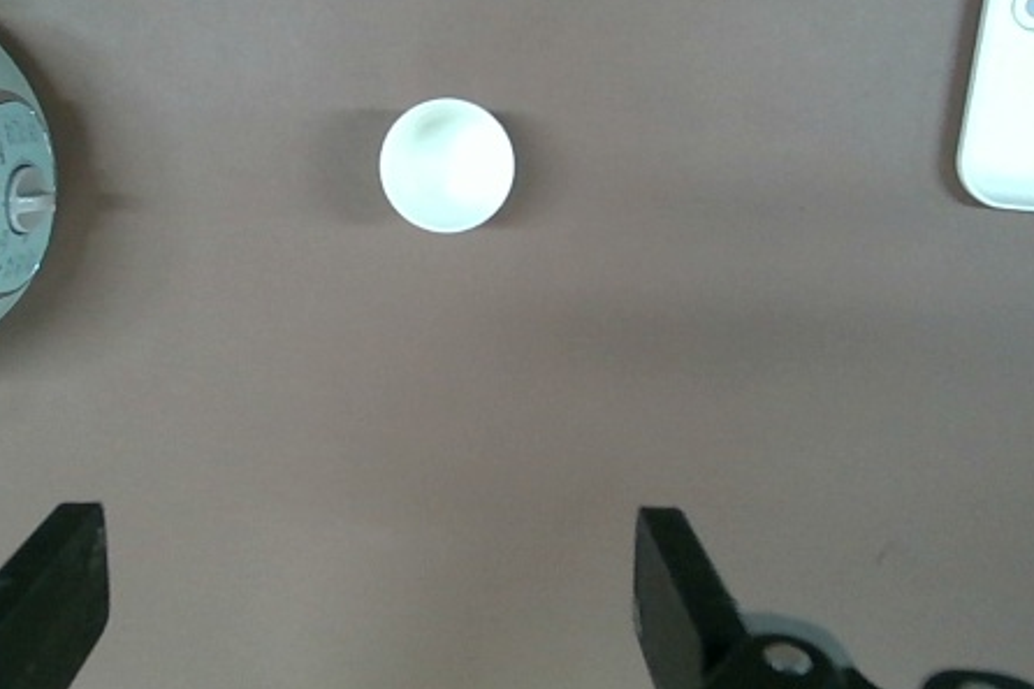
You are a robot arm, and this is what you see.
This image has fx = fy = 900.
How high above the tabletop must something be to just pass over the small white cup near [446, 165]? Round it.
approximately 0.08 meters
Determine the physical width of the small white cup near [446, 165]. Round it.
approximately 0.08 meters
